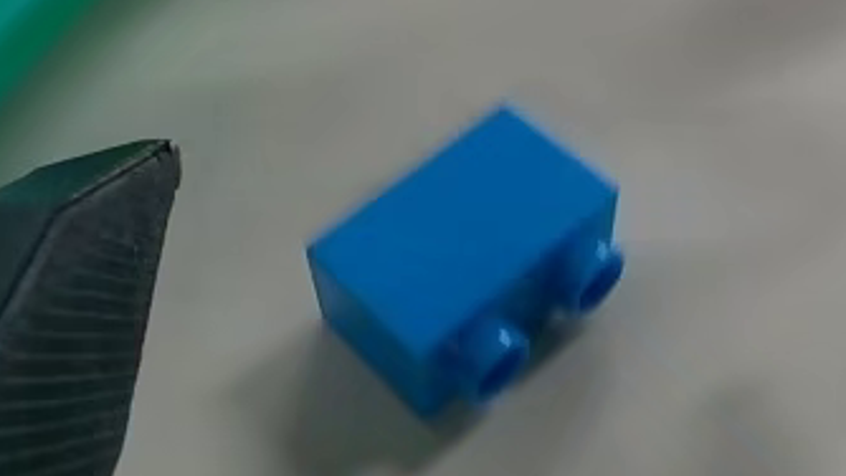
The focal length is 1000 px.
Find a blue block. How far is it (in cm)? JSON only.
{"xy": [485, 249], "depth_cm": 10.8}
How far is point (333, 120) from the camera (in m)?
0.15
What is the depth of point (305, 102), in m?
0.15
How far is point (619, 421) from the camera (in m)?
0.11
